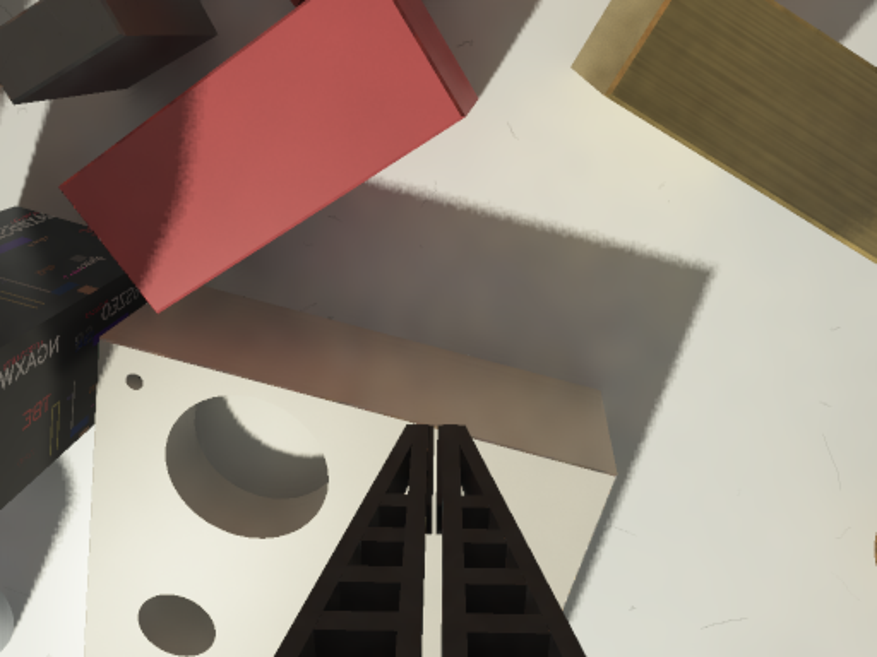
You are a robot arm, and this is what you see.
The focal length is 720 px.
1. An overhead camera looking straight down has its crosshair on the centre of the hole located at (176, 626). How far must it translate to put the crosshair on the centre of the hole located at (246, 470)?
7 centimetres
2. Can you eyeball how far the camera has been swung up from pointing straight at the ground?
23°
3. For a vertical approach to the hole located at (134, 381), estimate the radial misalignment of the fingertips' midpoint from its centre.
9 centimetres
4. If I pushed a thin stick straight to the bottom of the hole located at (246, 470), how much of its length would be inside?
2 centimetres
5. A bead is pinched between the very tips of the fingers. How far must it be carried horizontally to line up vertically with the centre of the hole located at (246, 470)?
8 centimetres
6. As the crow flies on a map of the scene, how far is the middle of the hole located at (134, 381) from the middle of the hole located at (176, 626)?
9 centimetres
